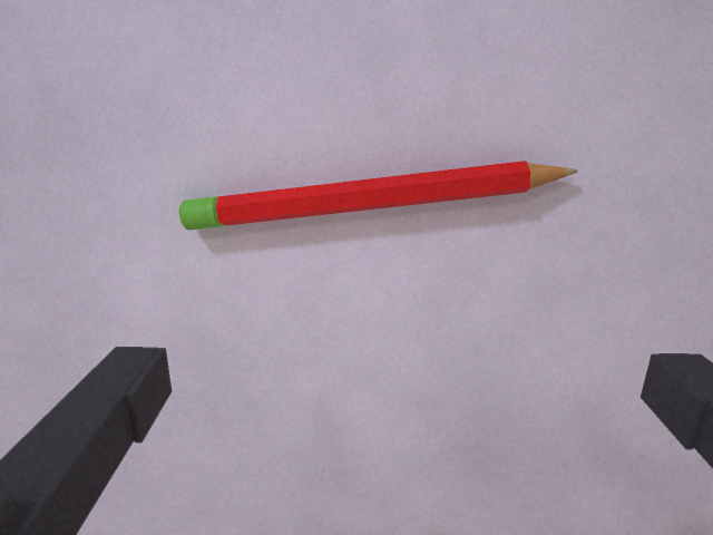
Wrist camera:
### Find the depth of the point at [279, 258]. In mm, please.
Approximately 181 mm

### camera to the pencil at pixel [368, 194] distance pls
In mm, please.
Approximately 161 mm

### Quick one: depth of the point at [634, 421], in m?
Approximately 0.199 m

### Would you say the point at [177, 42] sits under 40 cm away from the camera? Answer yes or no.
Yes

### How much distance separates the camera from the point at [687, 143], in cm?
Approximately 16.0 cm

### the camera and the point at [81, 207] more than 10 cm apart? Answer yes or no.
Yes

